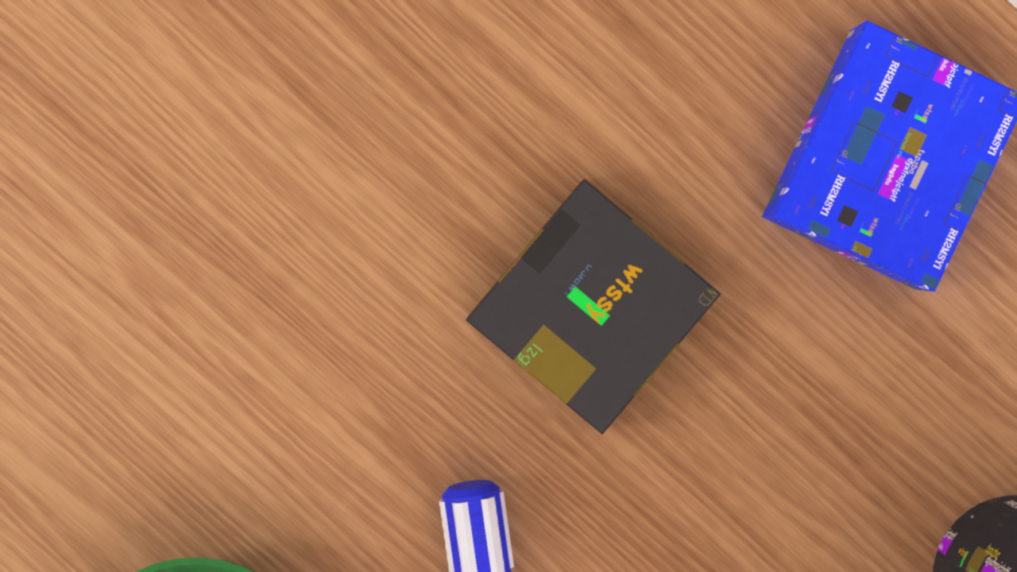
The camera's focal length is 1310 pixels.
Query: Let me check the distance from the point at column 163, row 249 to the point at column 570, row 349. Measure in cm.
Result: The distance is about 18.7 cm.
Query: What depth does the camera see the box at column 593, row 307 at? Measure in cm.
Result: The box at column 593, row 307 sits about 56.0 cm away.
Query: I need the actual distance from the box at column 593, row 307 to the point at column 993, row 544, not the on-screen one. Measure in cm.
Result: I get 19.1 cm.
